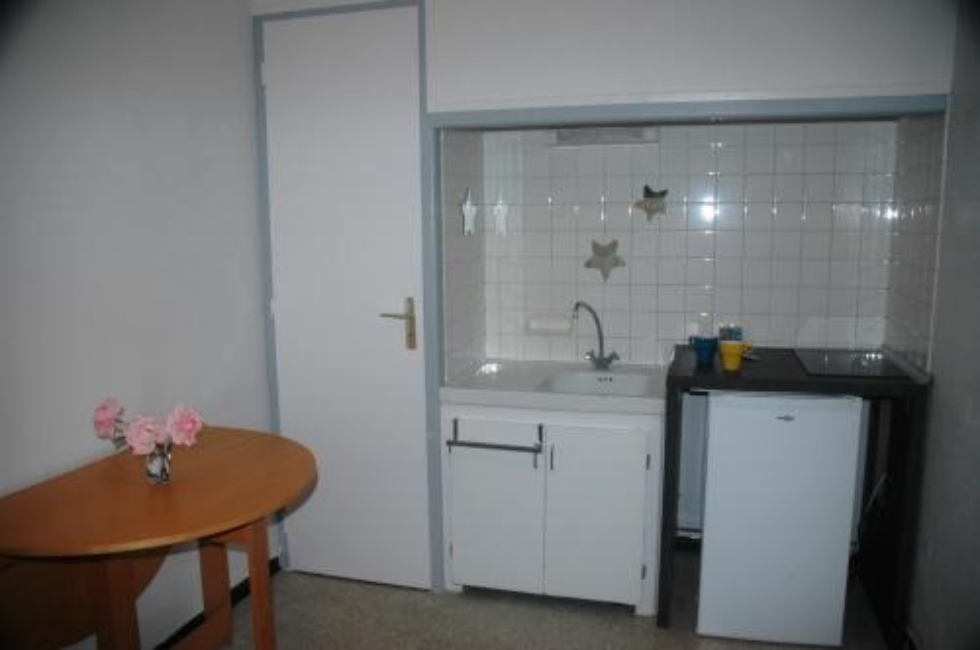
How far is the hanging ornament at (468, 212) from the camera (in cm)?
328.0
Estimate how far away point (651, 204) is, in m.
3.316
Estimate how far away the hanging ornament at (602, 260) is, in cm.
340.2
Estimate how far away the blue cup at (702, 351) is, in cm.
291.2
